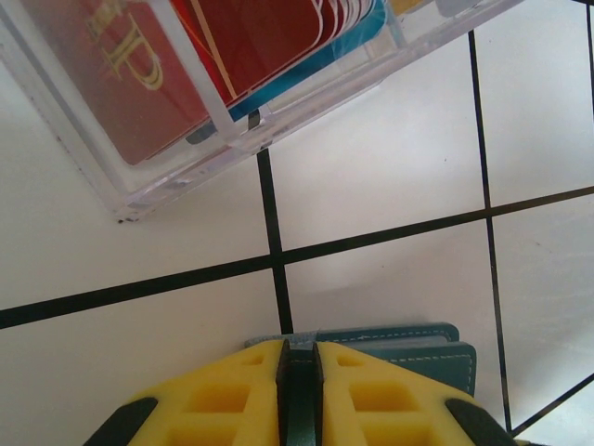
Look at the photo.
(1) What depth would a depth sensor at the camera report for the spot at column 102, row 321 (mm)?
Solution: 87 millimeters
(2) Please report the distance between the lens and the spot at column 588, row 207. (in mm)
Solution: 195 millimeters
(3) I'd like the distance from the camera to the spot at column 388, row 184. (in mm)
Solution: 128 millimeters
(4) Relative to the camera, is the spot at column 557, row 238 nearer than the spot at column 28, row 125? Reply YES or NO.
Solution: NO
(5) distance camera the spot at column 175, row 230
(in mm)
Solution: 95 millimeters
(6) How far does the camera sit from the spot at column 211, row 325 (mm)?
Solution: 99 millimeters
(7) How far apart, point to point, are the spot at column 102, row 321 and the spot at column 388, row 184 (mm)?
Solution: 96 millimeters
